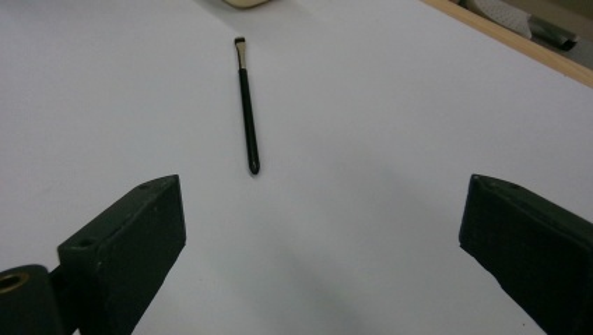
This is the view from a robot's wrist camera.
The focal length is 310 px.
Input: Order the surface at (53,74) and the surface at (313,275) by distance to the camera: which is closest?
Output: The surface at (313,275) is the nearer one.
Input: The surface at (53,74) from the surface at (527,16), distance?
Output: Looks like 2042 mm.
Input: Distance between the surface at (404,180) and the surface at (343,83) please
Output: I'd say 105 mm.
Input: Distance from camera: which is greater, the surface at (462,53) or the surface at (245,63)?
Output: My answer is the surface at (462,53).
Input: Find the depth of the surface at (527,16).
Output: Close to 1555 mm.
